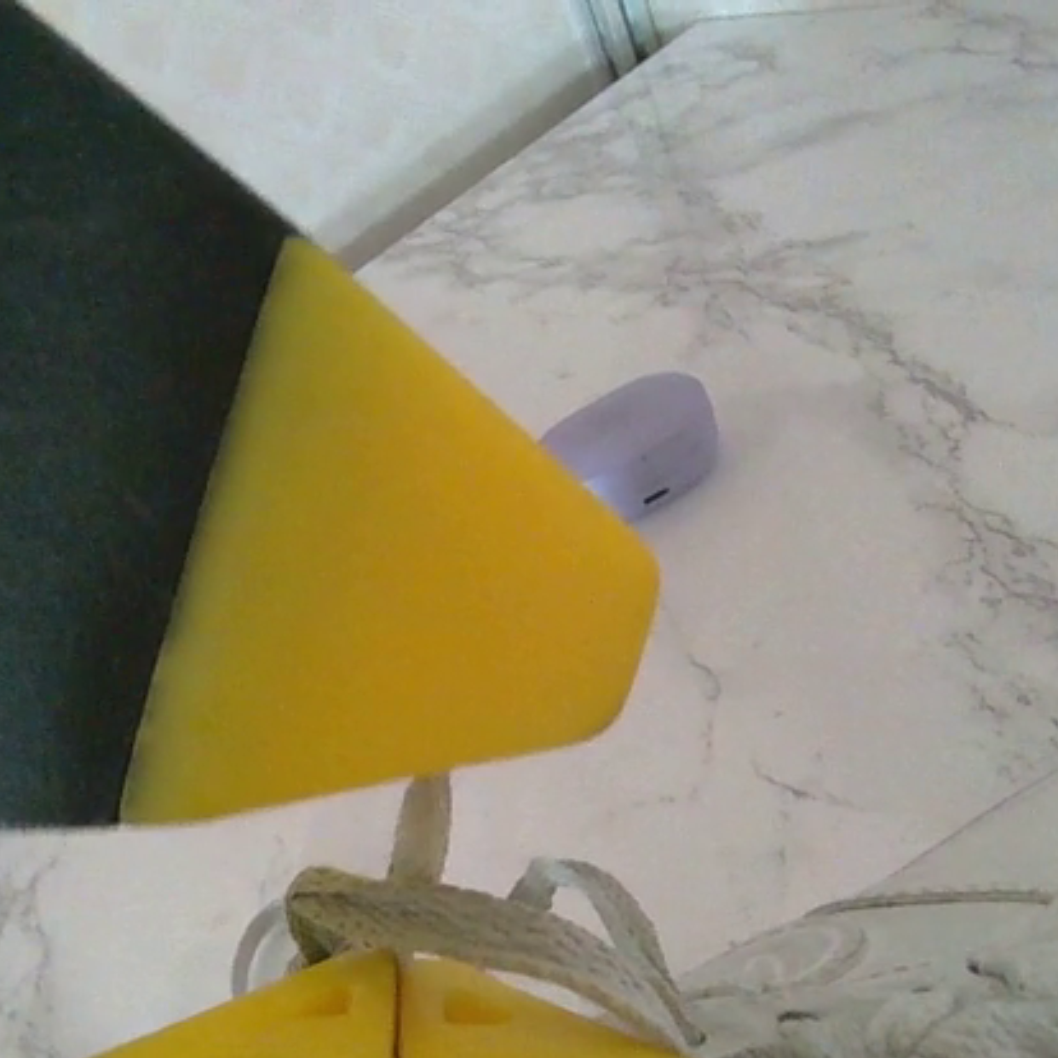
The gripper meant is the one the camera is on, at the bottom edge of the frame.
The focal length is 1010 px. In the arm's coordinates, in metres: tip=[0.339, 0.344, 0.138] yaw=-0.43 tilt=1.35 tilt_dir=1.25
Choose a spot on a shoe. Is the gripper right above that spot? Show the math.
Shoe: pixel (987, 1023)
Going straight down, the gripper lands at: (399, 1009)
Error right in the picture ≈ 0.048 m
Error up in the picture ≈ -0.001 m
Picture right, in the arm's axes = (cos(yaw), sin(yaw)) = (cos(-0.43), sin(-0.43)) = (0.909, -0.417)
Picture up, in the arm's axes = (-sin(yaw), cos(yaw)) = (0.417, 0.909)
Move = error right × picture right + error up × picture up = 0.048 × (0.909, -0.417) + (-0.001) × (0.417, 0.909) = (0.043, -0.021) m
Goal = tip + move = (0.339, 0.344) + (0.043, -0.021) = (0.382, 0.323) m
Length of the move = √(0.043² + (-0.021)²) = 0.048 m
Lined up (within 0.02 m)? 0.048 ≥ 0.02, so no
